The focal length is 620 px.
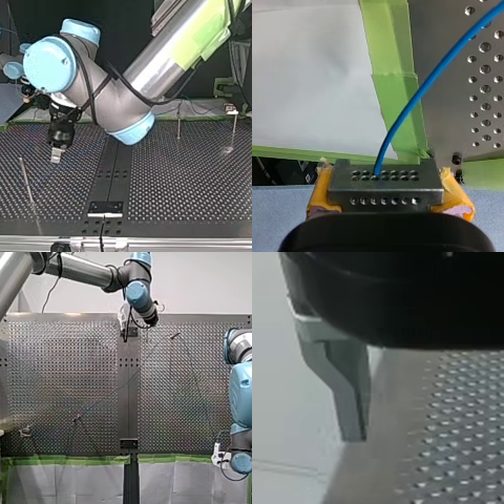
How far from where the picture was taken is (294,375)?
1407 millimetres

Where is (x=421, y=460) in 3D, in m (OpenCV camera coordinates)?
(0.033, 0.063, 0.472)

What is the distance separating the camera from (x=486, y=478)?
0.456 m

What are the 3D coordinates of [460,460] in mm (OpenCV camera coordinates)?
(63, 63, 475)

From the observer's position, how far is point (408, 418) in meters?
0.524

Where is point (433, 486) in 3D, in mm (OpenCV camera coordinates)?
(40, 78, 443)

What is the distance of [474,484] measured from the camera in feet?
1.469

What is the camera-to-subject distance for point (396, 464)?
1.523ft

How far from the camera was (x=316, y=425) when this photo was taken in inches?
57.54

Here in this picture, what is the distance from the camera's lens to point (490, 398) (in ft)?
1.859

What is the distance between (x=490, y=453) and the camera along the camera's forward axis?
0.485 m

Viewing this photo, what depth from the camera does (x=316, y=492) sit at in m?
1.484
